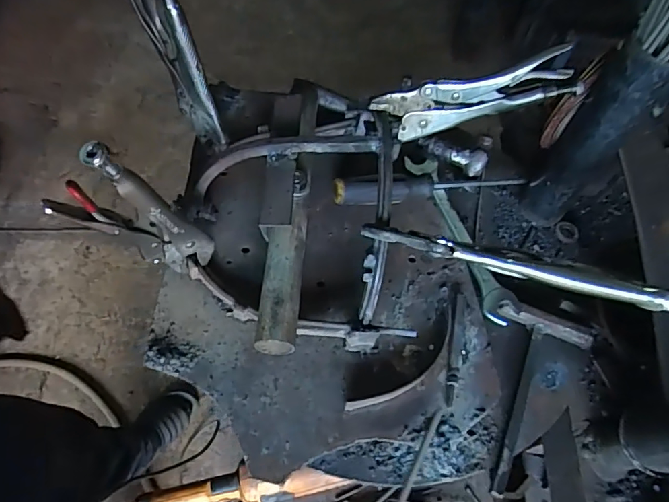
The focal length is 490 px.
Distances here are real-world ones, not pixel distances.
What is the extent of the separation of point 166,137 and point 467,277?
1.45 metres

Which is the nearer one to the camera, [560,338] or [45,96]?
[560,338]

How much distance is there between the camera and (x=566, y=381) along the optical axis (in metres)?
0.46

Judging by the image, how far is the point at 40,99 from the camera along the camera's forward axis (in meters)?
1.68

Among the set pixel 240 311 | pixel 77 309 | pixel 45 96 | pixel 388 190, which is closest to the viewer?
pixel 388 190

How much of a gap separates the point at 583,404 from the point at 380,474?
0.21 metres

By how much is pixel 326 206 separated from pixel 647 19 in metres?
0.31

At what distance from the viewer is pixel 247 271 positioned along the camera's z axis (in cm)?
45.6

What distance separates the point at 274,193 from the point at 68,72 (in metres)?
1.77

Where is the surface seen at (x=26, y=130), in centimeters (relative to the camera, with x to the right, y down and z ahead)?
(-101.9, -40.0, 163.1)

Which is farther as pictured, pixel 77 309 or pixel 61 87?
pixel 61 87

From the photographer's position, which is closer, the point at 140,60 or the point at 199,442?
the point at 199,442

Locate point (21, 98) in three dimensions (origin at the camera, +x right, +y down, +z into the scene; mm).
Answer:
(-1058, -515, 1664)

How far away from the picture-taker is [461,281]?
18.97 inches

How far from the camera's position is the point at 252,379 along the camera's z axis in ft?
1.32

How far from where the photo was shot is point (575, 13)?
1.88m

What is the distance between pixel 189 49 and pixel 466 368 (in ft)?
1.18

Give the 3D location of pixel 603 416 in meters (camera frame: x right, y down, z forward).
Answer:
(0.246, 0.151, 0.450)

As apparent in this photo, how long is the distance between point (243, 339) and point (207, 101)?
0.22 m

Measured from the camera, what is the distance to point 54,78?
5.739ft

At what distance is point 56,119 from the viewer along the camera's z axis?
5.419 feet

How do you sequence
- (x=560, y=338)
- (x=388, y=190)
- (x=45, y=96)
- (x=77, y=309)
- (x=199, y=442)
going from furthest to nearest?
(x=45, y=96)
(x=77, y=309)
(x=199, y=442)
(x=560, y=338)
(x=388, y=190)

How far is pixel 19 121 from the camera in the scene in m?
1.63
